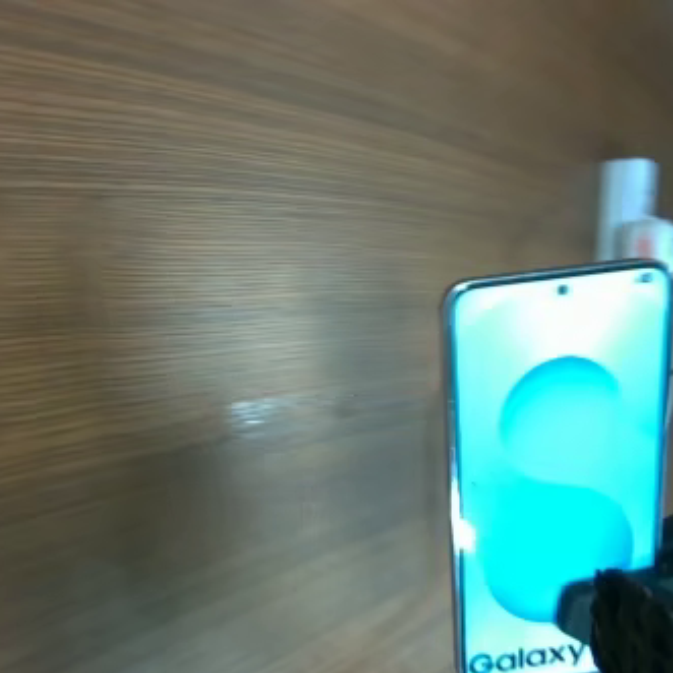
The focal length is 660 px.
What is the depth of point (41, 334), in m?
0.236
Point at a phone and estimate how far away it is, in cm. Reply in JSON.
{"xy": [556, 332], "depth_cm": 18.0}
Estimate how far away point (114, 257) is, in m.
0.254
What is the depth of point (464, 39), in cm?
40.3
